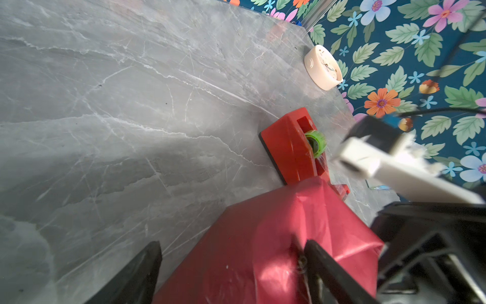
**Question:** sideways move needed to align with the tape dispenser at (286, 147) (cm)? Answer in JSON. Count left as positive.
**Answer:** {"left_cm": -8.6}

**Question:** what's the forward distance to the tape dispenser at (286, 147) from the fingertips along the tool axis
Report lengths in cm. Answer in JSON.
**Answer:** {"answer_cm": 17.7}

